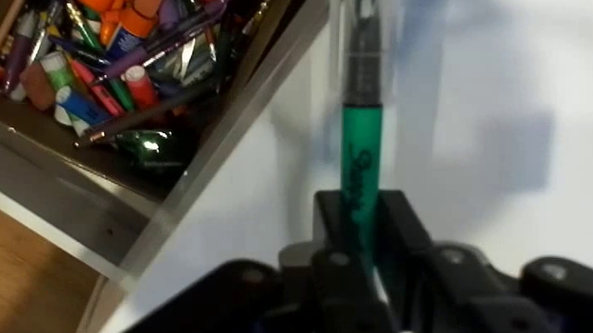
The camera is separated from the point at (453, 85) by 20.7 cm.
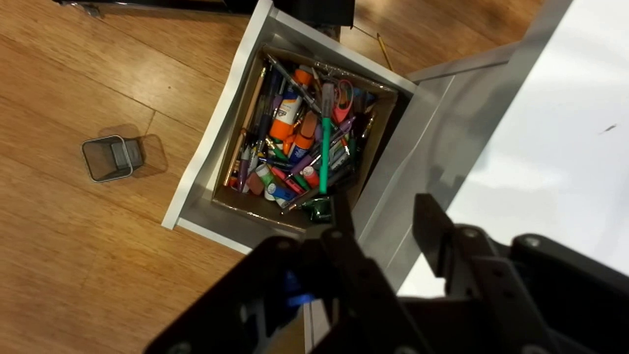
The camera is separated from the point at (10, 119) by 88.7 cm.
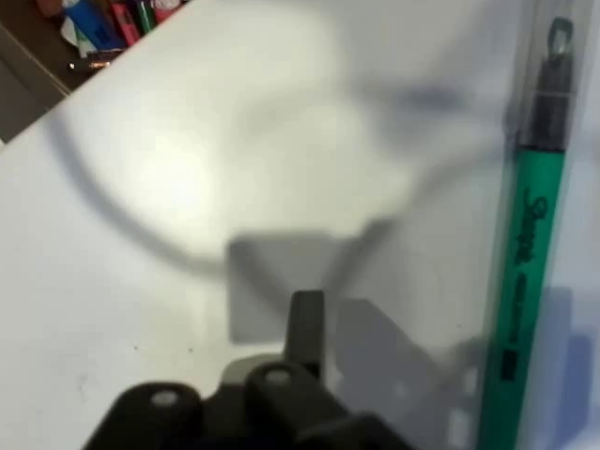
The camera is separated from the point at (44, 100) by 54.6 cm.
